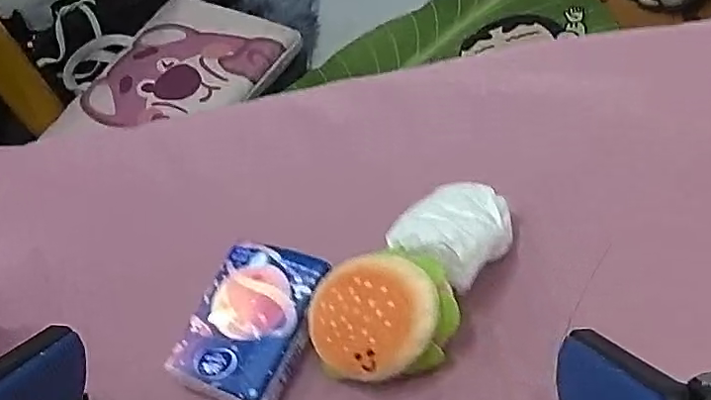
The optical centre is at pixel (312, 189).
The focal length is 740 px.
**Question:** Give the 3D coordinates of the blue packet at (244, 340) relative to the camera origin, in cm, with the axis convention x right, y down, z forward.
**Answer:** -3.1, 7.6, 30.0

